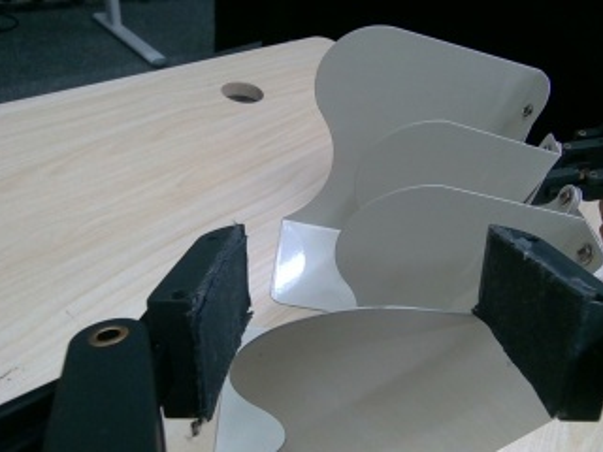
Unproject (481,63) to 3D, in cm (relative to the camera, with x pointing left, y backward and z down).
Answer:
(-11.1, -24.3, -10.0)

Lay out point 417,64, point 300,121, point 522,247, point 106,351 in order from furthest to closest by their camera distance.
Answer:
point 300,121
point 417,64
point 522,247
point 106,351

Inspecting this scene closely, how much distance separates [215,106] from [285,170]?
0.13 metres

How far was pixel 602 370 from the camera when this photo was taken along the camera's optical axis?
67mm

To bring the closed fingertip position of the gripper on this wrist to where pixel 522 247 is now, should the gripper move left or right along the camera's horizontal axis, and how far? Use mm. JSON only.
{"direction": "right", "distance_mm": 30}

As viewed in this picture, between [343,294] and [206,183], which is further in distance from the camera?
[206,183]

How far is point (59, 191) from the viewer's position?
13.17 inches

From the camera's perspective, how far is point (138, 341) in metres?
0.07

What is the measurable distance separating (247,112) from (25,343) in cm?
31.1

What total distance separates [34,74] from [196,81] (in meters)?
1.46

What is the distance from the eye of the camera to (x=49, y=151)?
14.35 inches

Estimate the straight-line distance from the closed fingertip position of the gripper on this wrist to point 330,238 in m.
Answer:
0.24

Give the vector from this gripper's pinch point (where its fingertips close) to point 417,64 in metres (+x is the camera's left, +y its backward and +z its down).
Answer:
(-0.055, -0.136, -0.108)

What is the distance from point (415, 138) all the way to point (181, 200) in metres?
0.22

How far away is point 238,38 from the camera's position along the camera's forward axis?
4.866ft

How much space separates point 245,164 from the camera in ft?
1.31

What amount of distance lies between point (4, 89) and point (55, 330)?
161.2 cm

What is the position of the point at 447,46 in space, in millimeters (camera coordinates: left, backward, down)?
(-89, -241, -109)

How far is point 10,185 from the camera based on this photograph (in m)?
0.33

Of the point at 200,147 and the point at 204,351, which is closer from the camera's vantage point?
the point at 204,351

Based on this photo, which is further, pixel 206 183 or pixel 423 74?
pixel 206 183

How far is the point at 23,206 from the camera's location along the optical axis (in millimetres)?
318

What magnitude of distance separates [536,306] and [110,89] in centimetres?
47.6

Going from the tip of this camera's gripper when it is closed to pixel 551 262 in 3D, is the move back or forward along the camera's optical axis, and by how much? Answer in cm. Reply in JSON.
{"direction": "back", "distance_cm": 3.5}

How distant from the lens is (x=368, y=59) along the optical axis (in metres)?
0.25

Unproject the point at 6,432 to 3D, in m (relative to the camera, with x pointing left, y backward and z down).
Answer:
(0.042, -0.061, 0.029)

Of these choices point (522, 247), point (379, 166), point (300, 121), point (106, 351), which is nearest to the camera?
point (106, 351)
